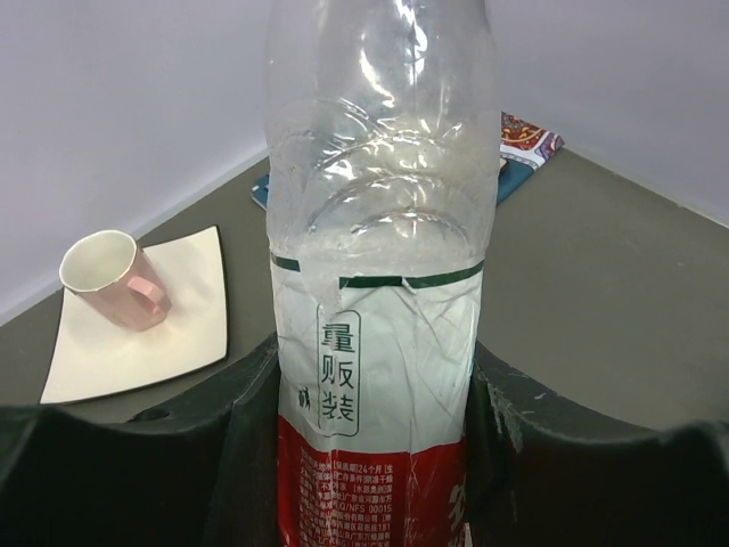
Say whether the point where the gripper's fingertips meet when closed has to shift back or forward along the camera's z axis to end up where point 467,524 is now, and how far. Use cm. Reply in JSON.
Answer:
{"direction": "back", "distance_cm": 4.6}

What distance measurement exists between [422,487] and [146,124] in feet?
2.163

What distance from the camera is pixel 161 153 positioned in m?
0.645

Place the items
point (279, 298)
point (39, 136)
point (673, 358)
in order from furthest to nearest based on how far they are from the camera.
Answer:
point (39, 136), point (673, 358), point (279, 298)

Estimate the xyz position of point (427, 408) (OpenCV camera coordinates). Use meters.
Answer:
(0.011, 0.025, 0.084)

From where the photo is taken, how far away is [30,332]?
1.880 feet

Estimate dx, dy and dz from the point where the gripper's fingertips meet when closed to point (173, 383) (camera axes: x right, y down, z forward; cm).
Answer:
(-22.8, 10.7, 36.3)

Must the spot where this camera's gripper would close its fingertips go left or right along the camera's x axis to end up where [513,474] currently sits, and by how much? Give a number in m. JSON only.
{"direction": "right", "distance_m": 0.021}

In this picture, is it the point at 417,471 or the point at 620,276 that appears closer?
the point at 417,471

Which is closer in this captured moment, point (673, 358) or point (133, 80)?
point (673, 358)

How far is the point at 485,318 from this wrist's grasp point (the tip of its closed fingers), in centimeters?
40.8

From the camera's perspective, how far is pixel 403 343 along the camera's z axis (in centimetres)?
8.0

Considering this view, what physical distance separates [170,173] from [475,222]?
68.9cm

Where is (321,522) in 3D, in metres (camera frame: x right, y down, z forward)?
(-0.010, 0.049, 0.088)

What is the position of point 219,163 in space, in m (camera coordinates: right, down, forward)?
(-0.247, -0.181, 0.724)

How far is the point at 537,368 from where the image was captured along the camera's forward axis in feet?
1.616

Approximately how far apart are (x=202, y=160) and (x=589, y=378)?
623 mm

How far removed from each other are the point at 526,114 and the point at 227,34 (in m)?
0.498

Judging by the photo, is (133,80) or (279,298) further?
(133,80)

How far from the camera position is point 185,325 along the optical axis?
1.793ft

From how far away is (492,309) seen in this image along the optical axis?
53.9 centimetres

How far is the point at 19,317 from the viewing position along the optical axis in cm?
58.7

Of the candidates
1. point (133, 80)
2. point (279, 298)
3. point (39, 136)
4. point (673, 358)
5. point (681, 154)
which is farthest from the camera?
point (681, 154)

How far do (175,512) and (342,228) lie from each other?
49 millimetres

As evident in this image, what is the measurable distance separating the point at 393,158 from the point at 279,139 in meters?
0.023

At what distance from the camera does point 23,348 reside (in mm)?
560

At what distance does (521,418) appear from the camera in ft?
0.232
